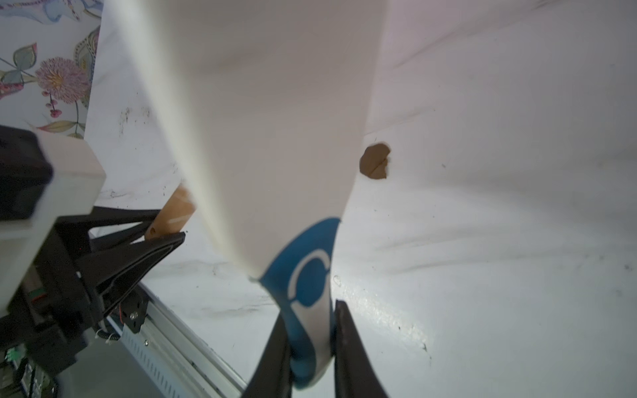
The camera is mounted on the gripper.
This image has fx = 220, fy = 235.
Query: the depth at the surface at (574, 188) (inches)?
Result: 6.3 inches.
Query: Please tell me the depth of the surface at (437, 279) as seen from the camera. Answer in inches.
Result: 7.7 inches.
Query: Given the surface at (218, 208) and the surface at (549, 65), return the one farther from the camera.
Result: The surface at (549, 65).
